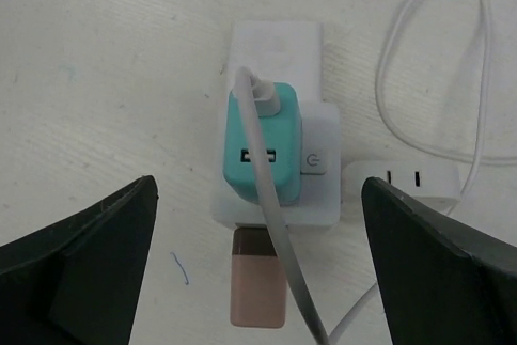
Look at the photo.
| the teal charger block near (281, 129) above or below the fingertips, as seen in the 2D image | above |
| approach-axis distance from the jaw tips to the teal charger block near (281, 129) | 0.017 meters |
